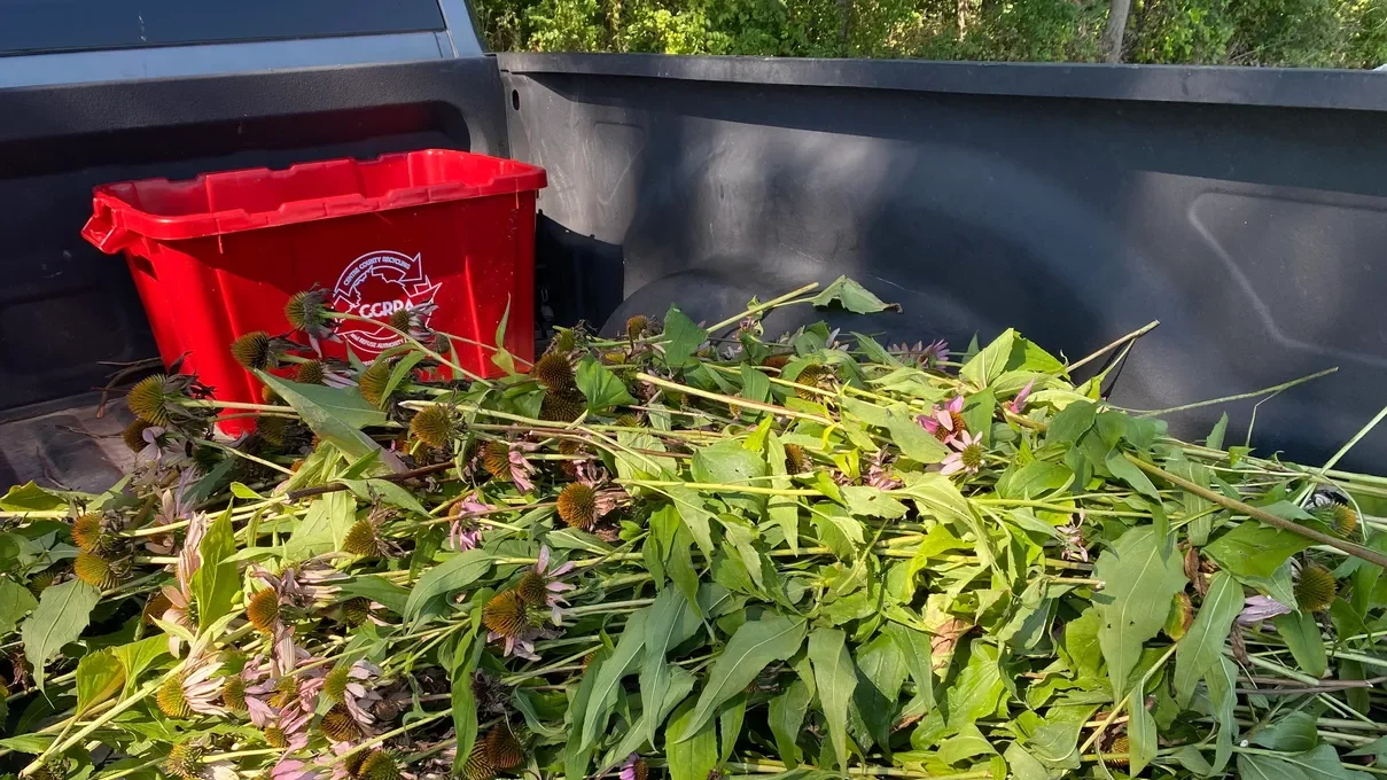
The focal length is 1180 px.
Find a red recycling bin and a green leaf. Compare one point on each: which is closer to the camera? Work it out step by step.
Red recycling bin: at (332, 249), depth ≈ 129.0 cm
Green leaf: at (1134, 597), depth ≈ 86.5 cm
Depths: 86.5 < 129.0
Closer to the camera: green leaf
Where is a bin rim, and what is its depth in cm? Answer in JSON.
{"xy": [296, 211], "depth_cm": 123.5}
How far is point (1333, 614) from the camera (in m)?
0.895
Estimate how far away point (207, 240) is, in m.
1.208
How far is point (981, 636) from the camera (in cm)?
92.5
